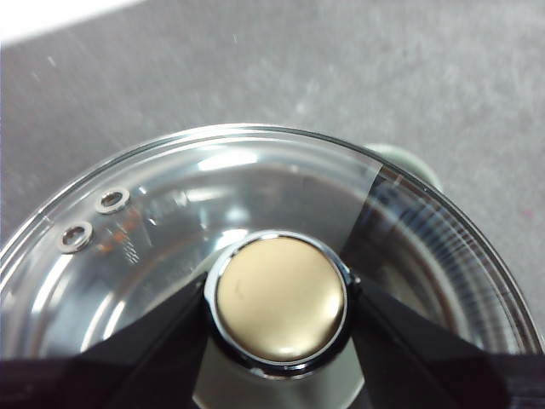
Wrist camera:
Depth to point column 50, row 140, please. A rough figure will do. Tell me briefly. Point column 50, row 140 lies at roughly 381 mm from the camera.
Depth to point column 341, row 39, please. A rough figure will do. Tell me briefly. Point column 341, row 39 lies at roughly 515 mm from the camera.
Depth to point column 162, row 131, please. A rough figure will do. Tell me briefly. Point column 162, row 131 lies at roughly 400 mm from the camera.
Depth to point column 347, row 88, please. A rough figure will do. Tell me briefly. Point column 347, row 88 lies at roughly 467 mm from the camera.
